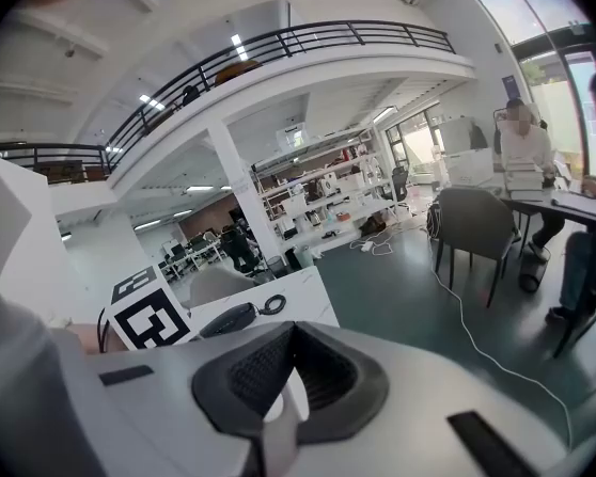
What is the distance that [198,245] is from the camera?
5027mm

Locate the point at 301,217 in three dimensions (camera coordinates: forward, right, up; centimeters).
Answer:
(268.7, 6.4, 36.0)

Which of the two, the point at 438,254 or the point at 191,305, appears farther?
the point at 438,254

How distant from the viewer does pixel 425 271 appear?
127.3cm

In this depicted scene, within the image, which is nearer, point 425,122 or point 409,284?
point 409,284

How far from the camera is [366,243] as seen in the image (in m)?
2.15

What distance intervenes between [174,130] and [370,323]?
3353 millimetres

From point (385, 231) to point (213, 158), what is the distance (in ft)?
13.12

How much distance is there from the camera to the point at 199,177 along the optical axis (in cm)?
409.1

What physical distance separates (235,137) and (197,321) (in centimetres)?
356.5

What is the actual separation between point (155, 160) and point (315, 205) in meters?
2.65

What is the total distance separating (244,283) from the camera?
39.89 inches

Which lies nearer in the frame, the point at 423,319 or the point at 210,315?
the point at 210,315

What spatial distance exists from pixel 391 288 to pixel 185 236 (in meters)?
6.78

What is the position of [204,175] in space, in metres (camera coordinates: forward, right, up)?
(4.135, -2.701, 1.851)

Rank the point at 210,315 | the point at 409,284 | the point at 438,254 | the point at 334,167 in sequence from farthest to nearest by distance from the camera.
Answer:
the point at 334,167, the point at 409,284, the point at 438,254, the point at 210,315

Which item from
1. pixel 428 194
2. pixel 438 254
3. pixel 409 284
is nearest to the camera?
pixel 438 254

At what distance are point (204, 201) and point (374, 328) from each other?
6.20 metres

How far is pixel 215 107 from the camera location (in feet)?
5.72

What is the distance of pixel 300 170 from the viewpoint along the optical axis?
21.159ft

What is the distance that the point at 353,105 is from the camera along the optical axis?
310.1cm

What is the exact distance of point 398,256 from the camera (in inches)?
64.53

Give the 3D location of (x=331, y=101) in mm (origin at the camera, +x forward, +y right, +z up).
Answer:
(2730, 697, 2817)
